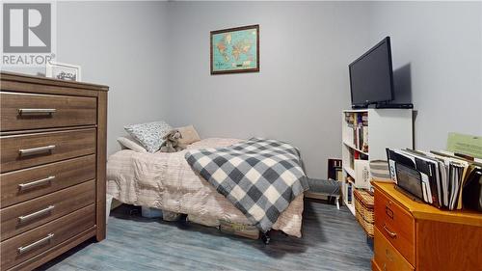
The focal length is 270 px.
The camera is separated from the pillow located at [149, 134] by 2.88 meters.
Looking through the camera, the wicker basket is about 2.06 meters away.
The surface at [317, 73] sits deeper in the scene than the surface at [4, 146], by 1.74 meters.
Of the surface at [65, 188] and the surface at [230, 5], the camera is farther from the surface at [230, 5].
Looking through the camera, the plaid blanket located at [254, 176] is about 2.10 meters away.
The 3D distance between the wicker basket located at [364, 210] and the surface at [65, 188] comes to 2.14 meters.
